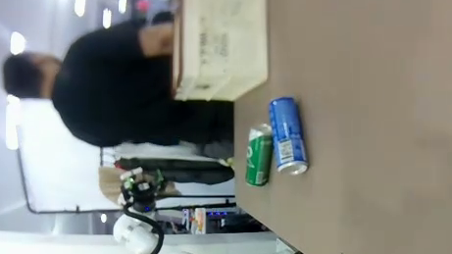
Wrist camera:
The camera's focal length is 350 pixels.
To grasp the blue can at column 289, row 149, the gripper must open about 2 inches.
Tip to tip, the blue can at column 289, row 149 measures about 5 inches.
Looking through the camera, the green can at column 261, row 142 is about 30 inches away.
The estimated distance from the blue can at column 289, row 149 to the green can at column 261, row 142 is 8 inches.
